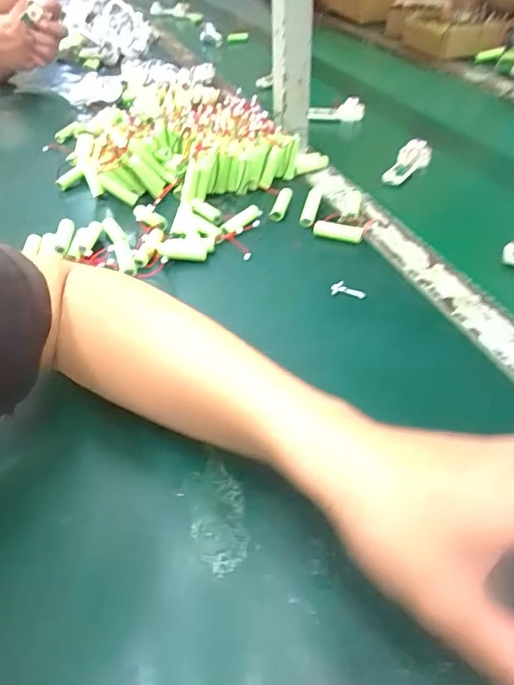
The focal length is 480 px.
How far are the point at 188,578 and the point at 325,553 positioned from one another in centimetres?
7.9

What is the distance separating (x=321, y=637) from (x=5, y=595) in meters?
0.18

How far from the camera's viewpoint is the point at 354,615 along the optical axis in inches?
9.99

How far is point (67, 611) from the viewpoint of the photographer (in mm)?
265

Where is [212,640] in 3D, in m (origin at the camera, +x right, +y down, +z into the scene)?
(-0.023, 0.156, 0.251)

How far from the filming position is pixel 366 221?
527 millimetres

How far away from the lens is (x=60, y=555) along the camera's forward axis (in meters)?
0.29

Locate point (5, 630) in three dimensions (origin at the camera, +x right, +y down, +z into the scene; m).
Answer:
(-0.136, 0.155, 0.258)

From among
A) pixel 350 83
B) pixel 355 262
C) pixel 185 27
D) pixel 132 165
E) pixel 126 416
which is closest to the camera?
pixel 126 416

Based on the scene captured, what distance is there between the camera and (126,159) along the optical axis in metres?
0.57

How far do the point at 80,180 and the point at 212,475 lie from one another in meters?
0.46

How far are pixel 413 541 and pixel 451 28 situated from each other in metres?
1.19

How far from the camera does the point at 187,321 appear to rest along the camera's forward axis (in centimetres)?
30.6

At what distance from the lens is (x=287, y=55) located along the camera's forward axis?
591mm

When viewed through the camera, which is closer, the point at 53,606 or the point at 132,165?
the point at 53,606

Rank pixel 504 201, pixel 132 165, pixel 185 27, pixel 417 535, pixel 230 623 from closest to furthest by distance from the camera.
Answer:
pixel 417 535, pixel 230 623, pixel 132 165, pixel 504 201, pixel 185 27

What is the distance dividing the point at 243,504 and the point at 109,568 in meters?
0.09

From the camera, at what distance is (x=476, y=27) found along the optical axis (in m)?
1.07

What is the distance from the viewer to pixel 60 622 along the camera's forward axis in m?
0.26

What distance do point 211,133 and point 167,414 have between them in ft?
1.42

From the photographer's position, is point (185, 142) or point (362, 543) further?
point (185, 142)

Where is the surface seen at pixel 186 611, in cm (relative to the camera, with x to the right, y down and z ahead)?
(-3.8, 14.6, 25.9)

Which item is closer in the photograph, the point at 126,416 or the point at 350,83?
the point at 126,416
